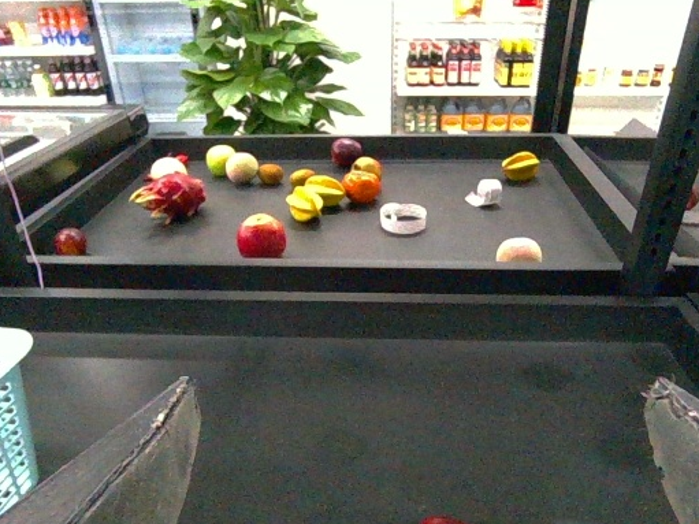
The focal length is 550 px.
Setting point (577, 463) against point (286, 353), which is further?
point (286, 353)

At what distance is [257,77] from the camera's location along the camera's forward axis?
2176 millimetres

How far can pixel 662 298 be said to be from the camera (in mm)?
787

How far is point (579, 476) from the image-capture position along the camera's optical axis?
59.8 cm

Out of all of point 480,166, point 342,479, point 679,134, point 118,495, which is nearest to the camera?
point 118,495

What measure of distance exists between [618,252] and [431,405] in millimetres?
530

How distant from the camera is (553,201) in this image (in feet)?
4.014

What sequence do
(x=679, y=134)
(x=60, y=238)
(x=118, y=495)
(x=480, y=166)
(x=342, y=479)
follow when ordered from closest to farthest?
(x=118, y=495) → (x=342, y=479) → (x=679, y=134) → (x=60, y=238) → (x=480, y=166)

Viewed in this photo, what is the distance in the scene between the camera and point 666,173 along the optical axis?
2.379 feet

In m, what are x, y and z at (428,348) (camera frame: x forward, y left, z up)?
(0.803, -0.118, -0.128)

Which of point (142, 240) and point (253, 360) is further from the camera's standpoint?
point (142, 240)

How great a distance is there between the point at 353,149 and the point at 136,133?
2.055ft

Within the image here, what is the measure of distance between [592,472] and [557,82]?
4.709 feet

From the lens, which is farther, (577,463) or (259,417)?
(259,417)

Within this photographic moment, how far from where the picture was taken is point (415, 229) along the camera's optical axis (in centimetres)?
112.4

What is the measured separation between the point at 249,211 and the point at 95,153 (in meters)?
0.465

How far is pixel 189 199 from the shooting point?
121.2 cm

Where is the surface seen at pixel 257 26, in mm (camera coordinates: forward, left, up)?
(2206, 368, 947)

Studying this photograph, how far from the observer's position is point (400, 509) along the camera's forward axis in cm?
57.1

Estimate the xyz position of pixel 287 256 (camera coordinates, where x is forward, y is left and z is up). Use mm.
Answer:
(1052, 117, 10)

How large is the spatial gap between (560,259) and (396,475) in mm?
577

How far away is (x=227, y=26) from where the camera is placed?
7.222 feet

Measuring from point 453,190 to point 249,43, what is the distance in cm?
128.6
